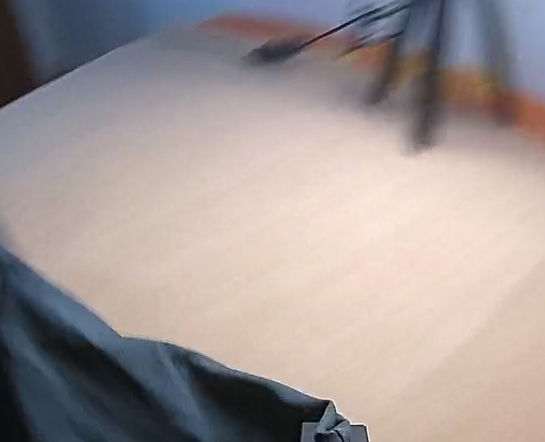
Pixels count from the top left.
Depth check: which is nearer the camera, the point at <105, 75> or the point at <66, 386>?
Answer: point at <66, 386>
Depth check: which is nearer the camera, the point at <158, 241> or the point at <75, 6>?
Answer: point at <158, 241>
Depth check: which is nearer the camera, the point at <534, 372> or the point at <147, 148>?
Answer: point at <534, 372>
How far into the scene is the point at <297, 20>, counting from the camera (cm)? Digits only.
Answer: 61.5
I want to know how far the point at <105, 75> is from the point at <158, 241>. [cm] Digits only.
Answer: 34.7
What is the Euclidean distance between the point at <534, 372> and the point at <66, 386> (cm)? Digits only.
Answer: 21.6
